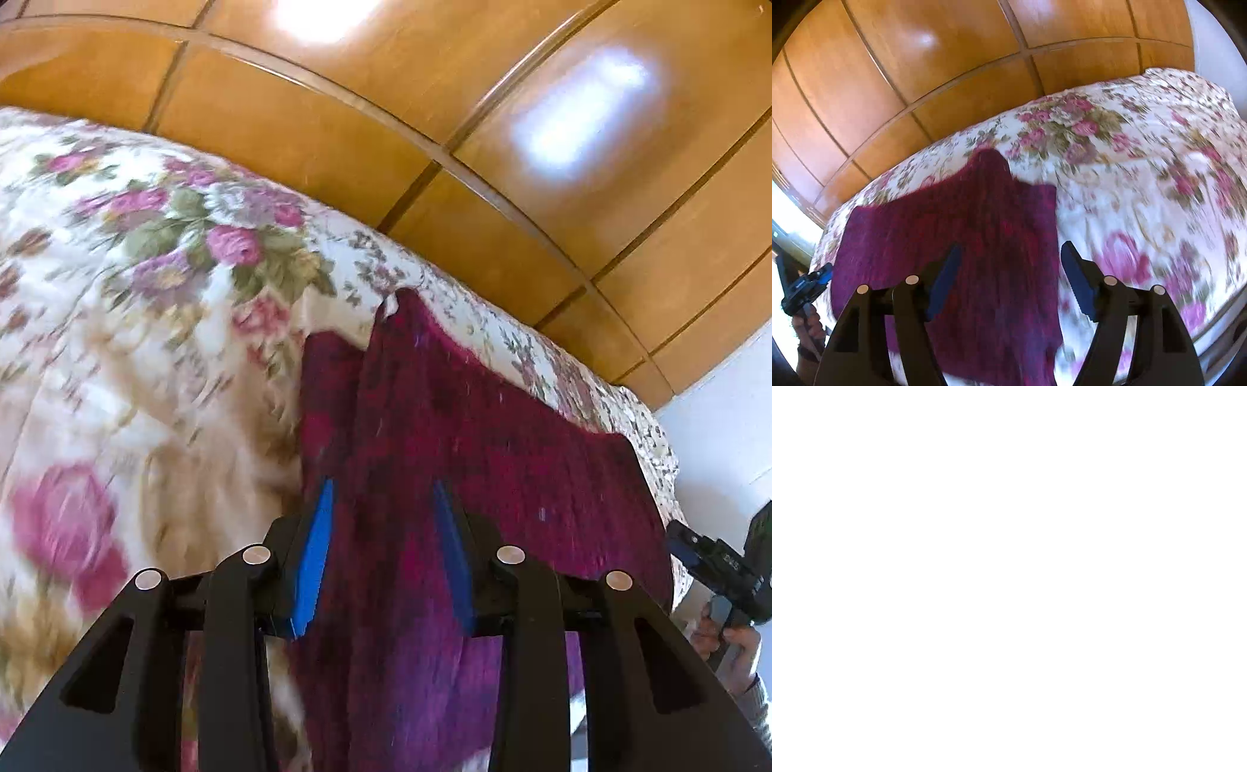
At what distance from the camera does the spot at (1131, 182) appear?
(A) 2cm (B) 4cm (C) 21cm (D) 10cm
(C)
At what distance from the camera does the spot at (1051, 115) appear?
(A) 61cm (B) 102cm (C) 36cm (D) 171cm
(C)
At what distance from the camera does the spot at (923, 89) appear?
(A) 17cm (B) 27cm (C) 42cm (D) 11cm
(C)
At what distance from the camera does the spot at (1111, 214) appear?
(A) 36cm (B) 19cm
(B)
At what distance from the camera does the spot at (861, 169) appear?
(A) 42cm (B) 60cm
(B)
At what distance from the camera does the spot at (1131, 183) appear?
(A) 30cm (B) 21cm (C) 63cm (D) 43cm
(B)
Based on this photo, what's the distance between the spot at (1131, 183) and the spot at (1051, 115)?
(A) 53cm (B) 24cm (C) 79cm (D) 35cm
(B)
